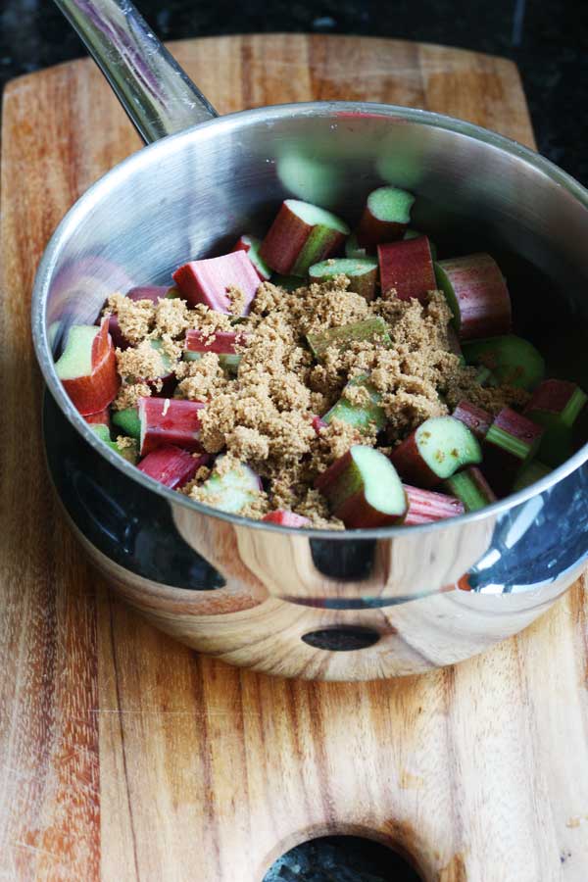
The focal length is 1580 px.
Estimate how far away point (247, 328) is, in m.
0.527
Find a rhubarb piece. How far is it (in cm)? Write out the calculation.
Pixel: (89, 367)
Opposite edges: (87, 324), (91, 413)
Apparent size = √((91 - 87)² + (413 - 324)²) = 89 px
Physical size ≈ 2.8 cm
Distance = focal length × physical size / apparent size = 1580 × 2.8 / 89 = 49.7 cm
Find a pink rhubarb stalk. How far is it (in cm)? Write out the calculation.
Pixel: (218, 281)
Opposite edges: (175, 283), (259, 278)
Apparent size = √((259 - 175)² + (283 - 278)²) = 84 px
Physical size ≈ 2.8 cm
Distance = focal length × physical size / apparent size = 1580 × 2.8 / 84 = 52.7 cm
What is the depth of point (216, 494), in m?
0.472
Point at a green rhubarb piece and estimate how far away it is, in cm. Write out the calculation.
Pixel: (507, 360)
Opposite edges: (462, 343), (544, 372)
Apparent size = √((544 - 462)² + (372 - 343)²) = 87 px
Physical size ≈ 2.9 cm
Distance = focal length × physical size / apparent size = 1580 × 2.9 / 87 = 52.7 cm
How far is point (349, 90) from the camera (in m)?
0.642
